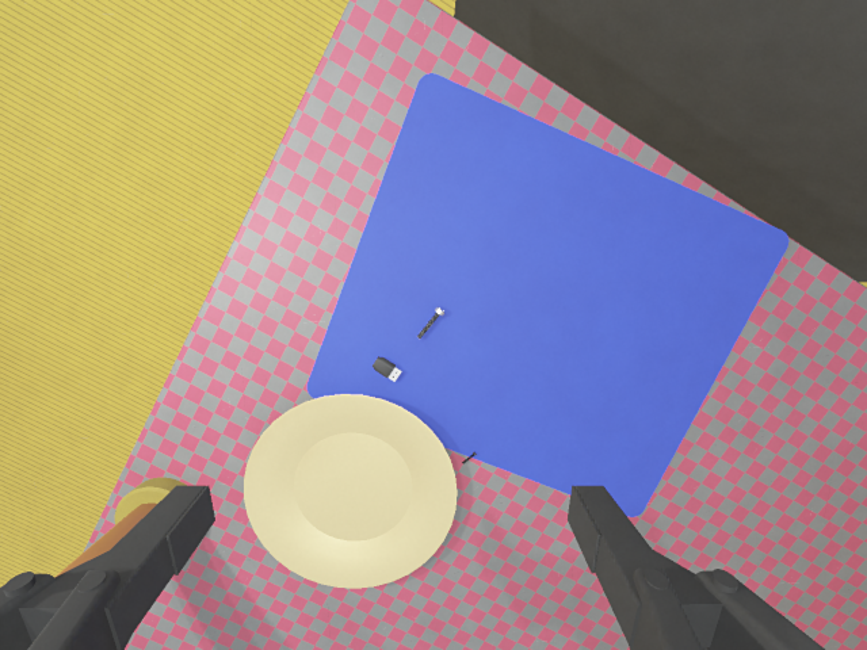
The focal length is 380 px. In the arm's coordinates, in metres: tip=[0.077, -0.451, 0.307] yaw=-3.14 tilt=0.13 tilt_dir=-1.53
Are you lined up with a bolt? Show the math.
Bolt: pixel (431, 321)
Spot straight below the gripper: (418, 327)
Error right in the picture ≈ 0.014 m
Error up in the picture ≈ 0.009 m
Picture right, in the arm's axes = (cos(yaw), sin(yaw)) = (cos(-3.14), sin(-3.14)) = (-1.000, -0.002)
Picture up, in the arm's axes = (-sin(yaw), cos(yaw)) = (0.002, -1.000)
Move = error right × picture right + error up × picture up = 0.014 × (-1.000, -0.002) + 0.009 × (0.002, -1.000) = (-0.014, -0.009) m
New position = tip + move = (0.077, -0.451) + (-0.014, -0.009) = (0.063, -0.460) m
Length of the move = √((-0.014)² + (-0.009)²) = 0.017 m
Lined up (within 0.02 m)? 0.017 < 0.02, so yes
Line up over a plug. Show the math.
Plug: pixel (386, 369)
Spot straight below the gripper: (418, 327)
Error right in the picture ≈ -0.034 m
Error up in the picture ≈ -0.044 m
Picture right, in the arm's axes = (cos(yaw), sin(yaw)) = (cos(-3.14), sin(-3.14)) = (-1.000, -0.002)
Picture up, in the arm's axes = (-sin(yaw), cos(yaw)) = (0.002, -1.000)
Move = error right × picture right + error up × picture up = -0.034 × (-1.000, -0.002) + (-0.044) × (0.002, -1.000) = (0.034, 0.044) m
New position = tip + move = (0.077, -0.451) + (0.034, 0.044) = (0.111, -0.407) m
Length of the move = √(0.034² + 0.044²) = 0.056 m
Lined up before the move (within 0.02 m)? 0.056 ≥ 0.02, so no
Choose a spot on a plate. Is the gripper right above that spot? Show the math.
Plate: pixel (350, 490)
Spot straight below the gripper: (418, 327)
Error right in the picture ≈ -0.078 m
Error up in the picture ≈ -0.193 m
Picture right, in the arm's axes = (cos(yaw), sin(yaw)) = (cos(-3.14), sin(-3.14)) = (-1.000, -0.002)
Picture up, in the arm's axes = (-sin(yaw), cos(yaw)) = (0.002, -1.000)
Move = error right × picture right + error up × picture up = -0.078 × (-1.000, -0.002) + (-0.193) × (0.002, -1.000) = (0.078, 0.193) m
New position = tip + move = (0.077, -0.451) + (0.078, 0.193) = (0.155, -0.258) m
Length of the move = √(0.078² + 0.193²) = 0.208 m
Lined up (within 0.02 m)? 0.208 ≥ 0.02, so no
